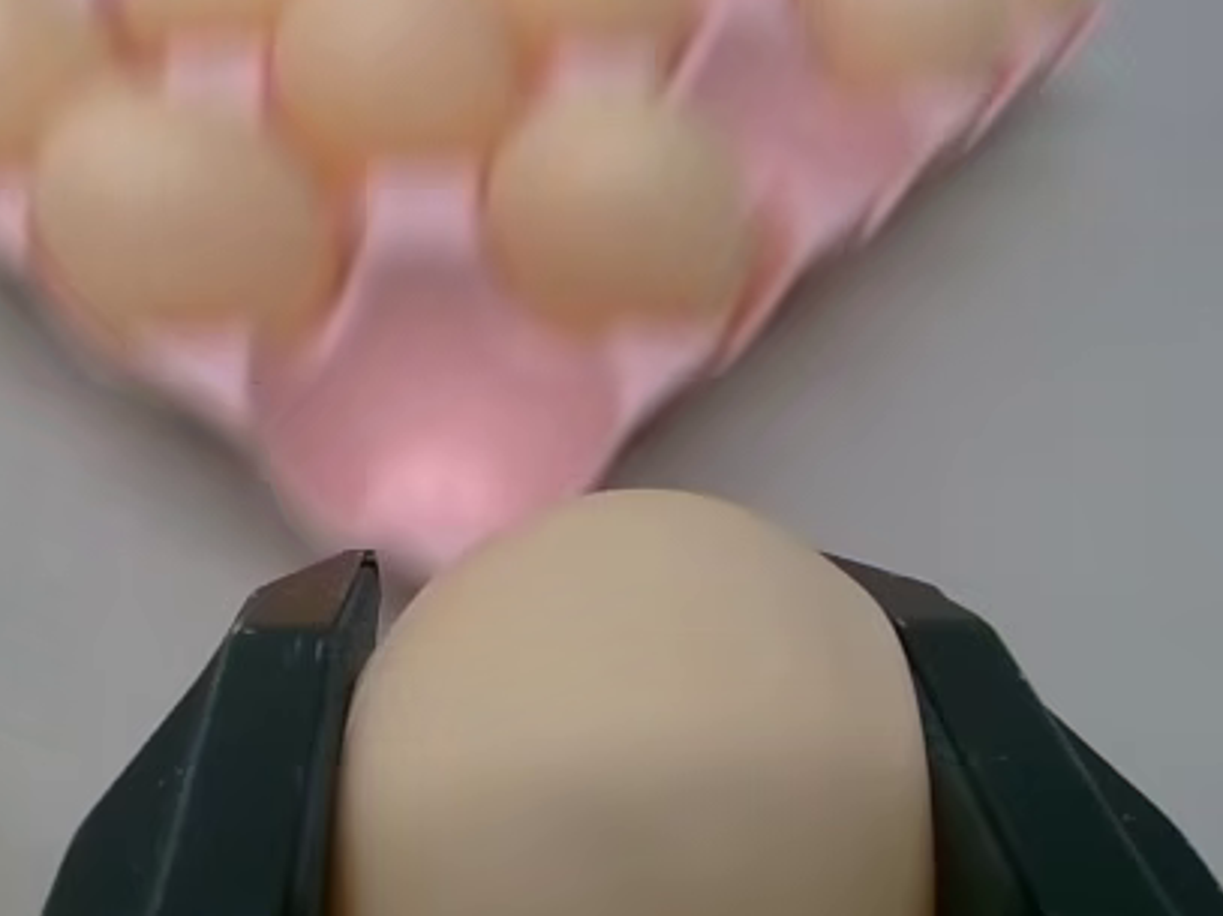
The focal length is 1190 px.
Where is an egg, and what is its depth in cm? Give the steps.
Pixel: (632, 887)
Endpoints: (338, 851), (930, 851)
Span in pixels = 930 - 338 = 592 px
Actual span ≈ 3.4 cm
Depth = focal length × actual span / span in pixels = 1190 × 3.4 / 592 = 6.8 cm
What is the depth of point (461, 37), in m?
0.18
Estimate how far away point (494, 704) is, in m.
0.07
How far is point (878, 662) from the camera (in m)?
0.07
